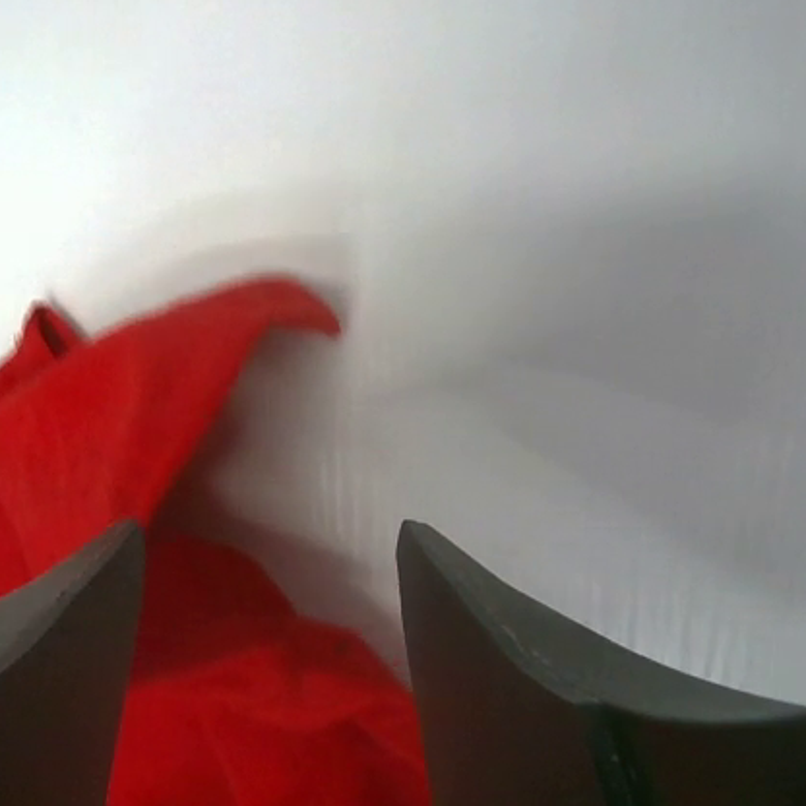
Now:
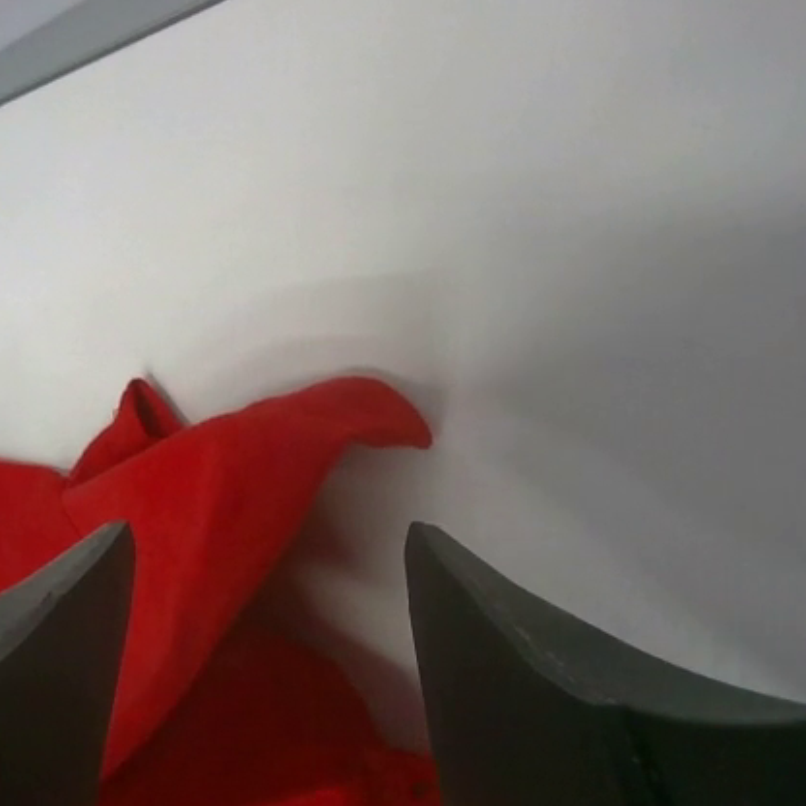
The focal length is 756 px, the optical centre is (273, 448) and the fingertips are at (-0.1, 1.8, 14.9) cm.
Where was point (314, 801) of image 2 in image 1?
[238, 661]
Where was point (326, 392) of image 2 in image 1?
[239, 290]
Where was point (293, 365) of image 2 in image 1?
[200, 271]
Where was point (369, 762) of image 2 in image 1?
[285, 627]
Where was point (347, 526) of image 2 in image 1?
[252, 410]
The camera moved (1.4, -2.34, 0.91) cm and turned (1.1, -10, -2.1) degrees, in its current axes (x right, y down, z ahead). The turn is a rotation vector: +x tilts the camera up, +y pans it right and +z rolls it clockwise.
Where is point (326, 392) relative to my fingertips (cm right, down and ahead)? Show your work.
In image 1: (239, 290)
Lens distortion: small
Without the rotation = (239, 290) rotated by (-1.1, 10, 2.1) degrees = (377, 305)
Disparity in y = 305 - 392 = -87 px
Pixels from centre = 305 - 448 = -143 px
Depth = (focal length · move down - pixels from centre · move ahead) / disparity = (756 · (-2.34) - (-143) · 0.91) / (-87) = (-1769.04 - (-130.13)) / (-87) = -1638.91 / (-87) = 18.8 cm
Right of the camera = (x - centre x) · depth / focal length = (326 - 273) · 18.8 / 756 = 1.3 cm
Down from the camera = (y - centre y) · depth / focal length = (392 - 448) · 18.8 / 756 = -1.4 cm
From the fingertips = (right, down, depth) - fingertips = (1.3, -1.4, 18.8) - (-0.1, 1.8, 14.9) = (1.4, -3.2, 3.9) cm
Between the fingers? no
